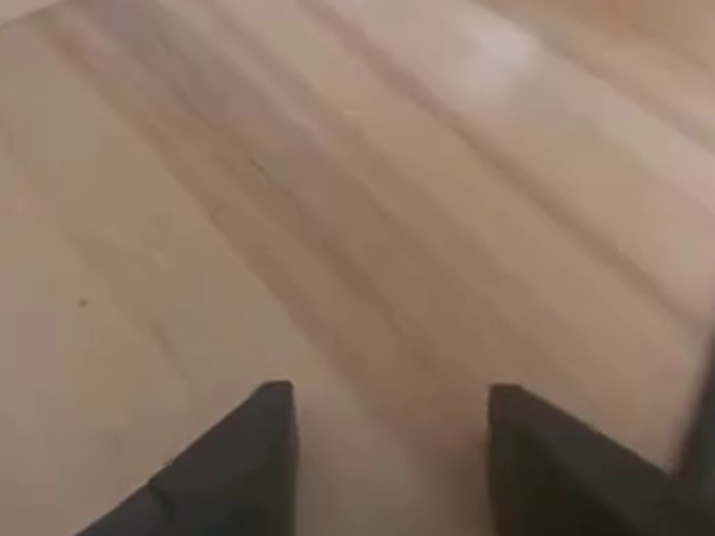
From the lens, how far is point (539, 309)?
10.9cm

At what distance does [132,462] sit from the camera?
91 millimetres

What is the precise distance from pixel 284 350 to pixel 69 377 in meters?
0.027

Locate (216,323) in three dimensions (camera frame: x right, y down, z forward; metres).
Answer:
(-0.019, 0.007, 0.103)

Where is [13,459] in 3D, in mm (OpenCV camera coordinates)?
(-40, 22, 89)

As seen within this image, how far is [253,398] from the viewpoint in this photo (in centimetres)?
9.0

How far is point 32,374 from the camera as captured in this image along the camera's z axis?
0.096 meters

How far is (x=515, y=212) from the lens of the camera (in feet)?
0.390

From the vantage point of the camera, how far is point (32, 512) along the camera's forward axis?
0.086m

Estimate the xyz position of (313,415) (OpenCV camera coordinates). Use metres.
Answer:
(-0.006, 0.018, 0.097)

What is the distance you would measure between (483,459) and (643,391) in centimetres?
2.4

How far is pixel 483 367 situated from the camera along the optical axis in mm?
103

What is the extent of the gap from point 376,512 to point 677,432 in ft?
0.131

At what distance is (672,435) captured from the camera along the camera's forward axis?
10.0 cm

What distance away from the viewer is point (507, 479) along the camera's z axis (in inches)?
3.41
